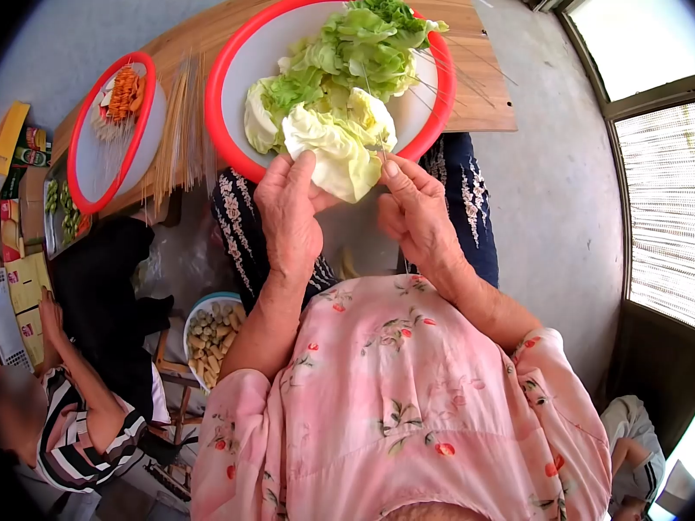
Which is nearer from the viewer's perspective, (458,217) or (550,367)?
(550,367)

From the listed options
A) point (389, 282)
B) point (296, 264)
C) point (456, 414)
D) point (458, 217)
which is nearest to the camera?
point (456, 414)

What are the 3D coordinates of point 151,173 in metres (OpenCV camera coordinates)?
(-0.438, -0.189, 0.453)

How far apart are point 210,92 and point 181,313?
792 millimetres

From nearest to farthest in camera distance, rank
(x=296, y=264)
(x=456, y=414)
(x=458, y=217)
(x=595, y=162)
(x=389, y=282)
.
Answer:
(x=456, y=414) < (x=296, y=264) < (x=389, y=282) < (x=458, y=217) < (x=595, y=162)

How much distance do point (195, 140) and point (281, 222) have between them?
38.3cm

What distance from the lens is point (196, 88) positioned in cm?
41.6

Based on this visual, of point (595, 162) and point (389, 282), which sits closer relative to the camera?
point (389, 282)

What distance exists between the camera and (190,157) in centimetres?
44.4

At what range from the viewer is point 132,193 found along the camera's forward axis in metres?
0.467

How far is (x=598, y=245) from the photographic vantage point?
70.8cm

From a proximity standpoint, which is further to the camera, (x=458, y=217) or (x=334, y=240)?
(x=334, y=240)

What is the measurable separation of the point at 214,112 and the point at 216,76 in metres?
0.065

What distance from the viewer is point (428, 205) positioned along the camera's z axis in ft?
0.797

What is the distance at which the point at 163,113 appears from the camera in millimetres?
423

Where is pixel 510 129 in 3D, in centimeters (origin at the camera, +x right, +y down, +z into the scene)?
(31.0, -25.2, 40.0)

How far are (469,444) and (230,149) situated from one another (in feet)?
1.391

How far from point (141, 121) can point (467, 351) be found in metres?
0.591

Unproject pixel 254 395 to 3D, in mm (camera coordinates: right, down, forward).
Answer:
(-89, 128, 220)

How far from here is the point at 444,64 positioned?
284 mm

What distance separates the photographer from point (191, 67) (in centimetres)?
40.8

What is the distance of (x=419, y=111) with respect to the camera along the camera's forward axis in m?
0.395

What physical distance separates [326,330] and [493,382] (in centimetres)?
18.4
